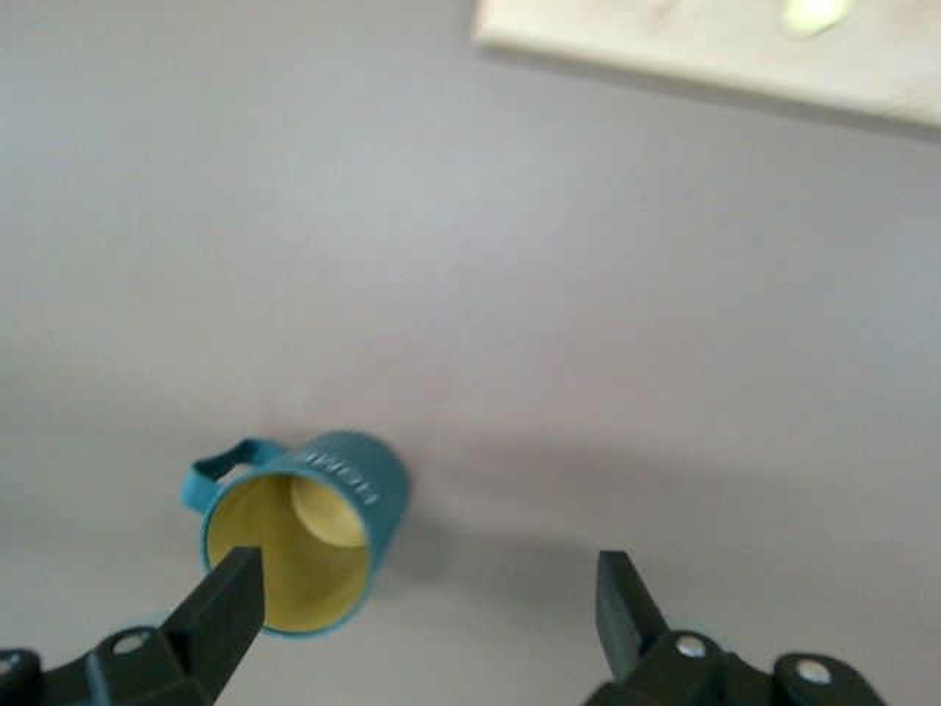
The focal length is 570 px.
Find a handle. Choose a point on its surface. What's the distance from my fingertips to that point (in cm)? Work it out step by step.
Where the fingertips would meet: pixel (436, 562), depth: about 16.4 cm
Handle: pixel (253, 452), depth: about 35.1 cm
Forward = object depth - fingertip depth = 35.1 - 16.4 = 18.7 cm
Right of the fingertips: about -12.5 cm
Down from the fingertips: about 0.0 cm
Total distance = sqrt(forward^2 + right^2 + down^2) = sqrt(18.7^2 + (-12.5)^2 + 0.0^2) = 22.5 cm
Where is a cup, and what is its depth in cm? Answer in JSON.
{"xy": [321, 506], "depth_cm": 33.7}
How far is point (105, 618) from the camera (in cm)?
37.7
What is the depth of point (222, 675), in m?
0.126
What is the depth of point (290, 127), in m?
0.345
